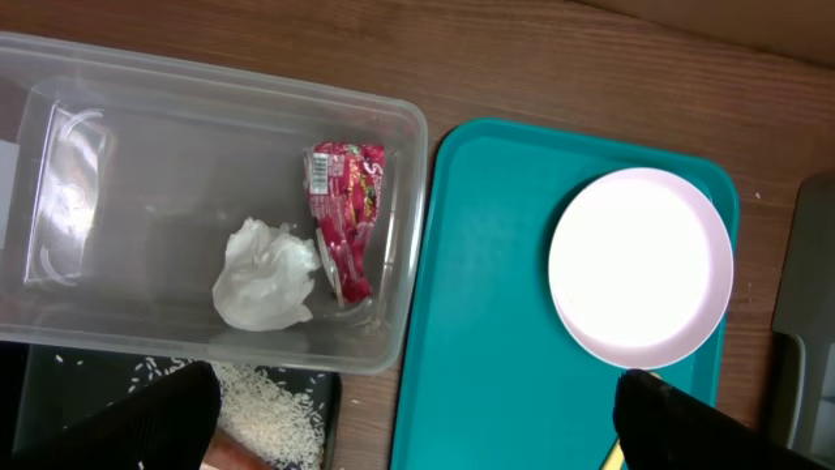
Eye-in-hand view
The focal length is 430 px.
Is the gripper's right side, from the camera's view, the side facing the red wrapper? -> no
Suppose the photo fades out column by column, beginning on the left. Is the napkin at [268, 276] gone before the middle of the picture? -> yes
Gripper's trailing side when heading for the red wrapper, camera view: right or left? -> right
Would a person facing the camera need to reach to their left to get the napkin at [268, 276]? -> no
